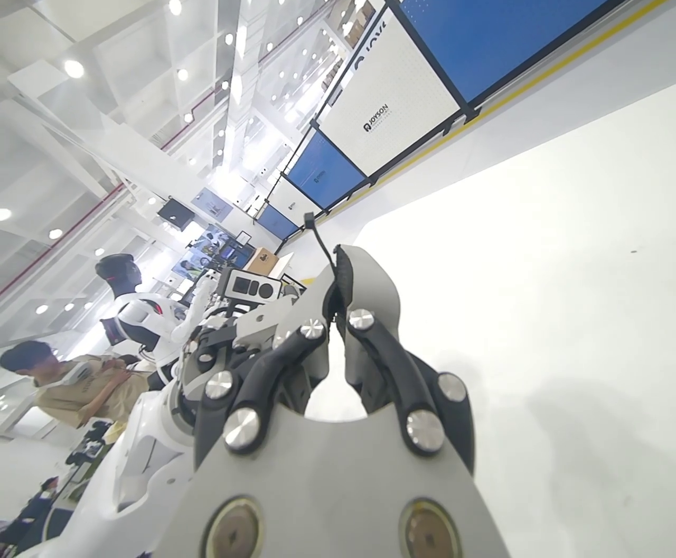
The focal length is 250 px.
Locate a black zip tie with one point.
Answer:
(319, 240)

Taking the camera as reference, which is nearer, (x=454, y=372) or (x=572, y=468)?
(x=572, y=468)

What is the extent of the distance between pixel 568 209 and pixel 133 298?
5.915ft

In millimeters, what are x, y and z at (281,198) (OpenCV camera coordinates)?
(-1083, -1202, 4208)

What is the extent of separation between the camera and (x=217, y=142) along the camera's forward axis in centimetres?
574.0

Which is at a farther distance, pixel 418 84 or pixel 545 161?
pixel 418 84

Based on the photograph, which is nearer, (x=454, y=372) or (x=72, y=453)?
(x=454, y=372)

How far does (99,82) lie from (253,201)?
10.327ft

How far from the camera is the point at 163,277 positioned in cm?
528.1

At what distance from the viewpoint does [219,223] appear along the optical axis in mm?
4929

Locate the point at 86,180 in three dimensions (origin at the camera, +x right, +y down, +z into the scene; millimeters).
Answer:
(-4997, -1650, 4531)

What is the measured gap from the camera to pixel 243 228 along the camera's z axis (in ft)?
16.76

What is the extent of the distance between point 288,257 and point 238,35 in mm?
6043

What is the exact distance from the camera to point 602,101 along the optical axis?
1.12m

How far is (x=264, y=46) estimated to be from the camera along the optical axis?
5.26 metres

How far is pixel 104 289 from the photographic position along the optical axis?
540.2 centimetres

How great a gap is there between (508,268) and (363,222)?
2.33m

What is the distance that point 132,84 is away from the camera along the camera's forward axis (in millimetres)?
4447
